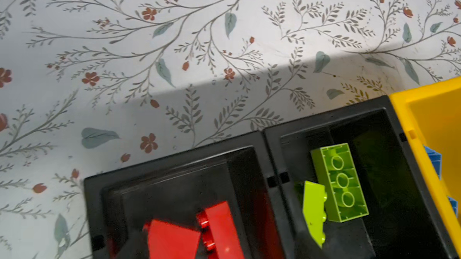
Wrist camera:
> Measured only along the gripper's pointing direction, how far away from the fingertips is the black container at (x=92, y=208)?
(A) 0.031 m (B) 0.046 m
(B) 0.046 m
> lateral delta fingertips to the black container at (x=92, y=208)
(A) left: 0.073 m (B) right: 0.073 m
(A) left: 0.073 m
